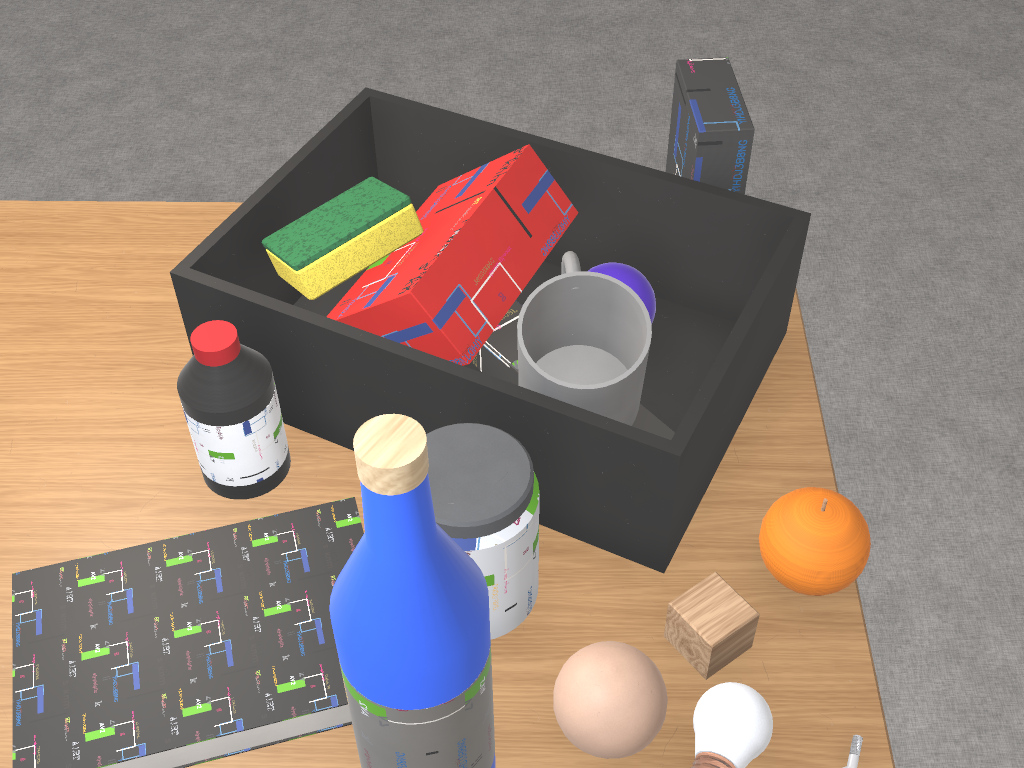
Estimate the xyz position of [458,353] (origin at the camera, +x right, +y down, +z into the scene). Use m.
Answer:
(-0.036, -0.021, 0.832)

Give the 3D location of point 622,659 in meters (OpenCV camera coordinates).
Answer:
(0.063, 0.157, 0.699)

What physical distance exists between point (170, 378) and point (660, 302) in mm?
394

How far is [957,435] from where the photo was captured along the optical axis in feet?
5.917

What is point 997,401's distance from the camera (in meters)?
1.850

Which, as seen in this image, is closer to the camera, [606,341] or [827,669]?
[827,669]

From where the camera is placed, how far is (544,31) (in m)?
2.609

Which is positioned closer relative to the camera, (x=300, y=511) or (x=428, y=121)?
(x=300, y=511)

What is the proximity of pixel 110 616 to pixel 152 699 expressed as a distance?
0.229 ft

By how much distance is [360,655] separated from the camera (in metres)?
0.562

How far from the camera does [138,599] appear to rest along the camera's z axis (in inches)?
30.66

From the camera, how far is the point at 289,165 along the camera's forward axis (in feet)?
3.084

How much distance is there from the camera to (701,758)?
2.275 ft

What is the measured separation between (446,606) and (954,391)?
1.490 m

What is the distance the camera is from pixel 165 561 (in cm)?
79.9

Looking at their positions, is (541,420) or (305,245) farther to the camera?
(305,245)

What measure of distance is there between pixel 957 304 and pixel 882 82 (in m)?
0.661
